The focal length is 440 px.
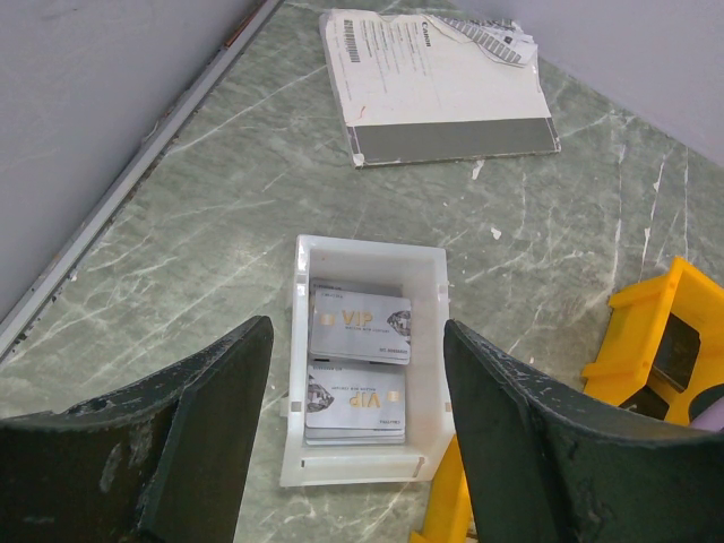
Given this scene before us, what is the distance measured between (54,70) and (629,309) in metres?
0.53

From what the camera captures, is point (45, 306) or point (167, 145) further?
point (167, 145)

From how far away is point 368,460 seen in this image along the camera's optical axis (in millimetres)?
330

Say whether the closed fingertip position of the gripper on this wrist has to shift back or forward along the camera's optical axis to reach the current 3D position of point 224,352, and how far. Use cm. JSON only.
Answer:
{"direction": "back", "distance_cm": 4.1}

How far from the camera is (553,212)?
0.50m

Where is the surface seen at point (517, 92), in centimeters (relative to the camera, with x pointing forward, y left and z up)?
(52.0, -18.5, 21.5)

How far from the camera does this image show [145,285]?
36.8 centimetres

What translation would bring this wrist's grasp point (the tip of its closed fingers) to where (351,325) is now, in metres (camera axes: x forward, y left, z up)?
(0.225, 0.009, -0.024)

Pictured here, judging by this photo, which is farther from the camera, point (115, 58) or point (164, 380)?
point (115, 58)

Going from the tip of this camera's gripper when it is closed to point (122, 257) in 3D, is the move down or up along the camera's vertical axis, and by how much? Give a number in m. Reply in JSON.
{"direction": "up", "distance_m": 0.033}

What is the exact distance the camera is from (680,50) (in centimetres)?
50.0

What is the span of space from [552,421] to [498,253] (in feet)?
1.36

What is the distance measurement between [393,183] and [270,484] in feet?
0.98

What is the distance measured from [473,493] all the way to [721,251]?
24.18 inches

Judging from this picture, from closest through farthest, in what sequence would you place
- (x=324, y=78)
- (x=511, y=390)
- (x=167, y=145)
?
(x=511, y=390) < (x=167, y=145) < (x=324, y=78)

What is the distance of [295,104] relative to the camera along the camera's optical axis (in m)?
0.46

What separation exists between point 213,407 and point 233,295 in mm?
300

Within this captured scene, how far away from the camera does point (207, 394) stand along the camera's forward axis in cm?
9.1

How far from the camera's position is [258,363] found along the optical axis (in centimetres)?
13.3

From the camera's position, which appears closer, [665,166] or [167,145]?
[167,145]

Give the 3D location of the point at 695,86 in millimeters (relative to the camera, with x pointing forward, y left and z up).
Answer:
(526, -402, 225)

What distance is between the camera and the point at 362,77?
471 mm

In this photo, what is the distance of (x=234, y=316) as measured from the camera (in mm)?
379

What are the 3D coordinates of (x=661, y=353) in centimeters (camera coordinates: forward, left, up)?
(44.7, -30.6, -8.1)

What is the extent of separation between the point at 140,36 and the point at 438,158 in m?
0.29

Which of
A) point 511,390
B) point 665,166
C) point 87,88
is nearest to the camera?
point 511,390

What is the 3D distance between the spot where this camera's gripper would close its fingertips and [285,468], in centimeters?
20.9
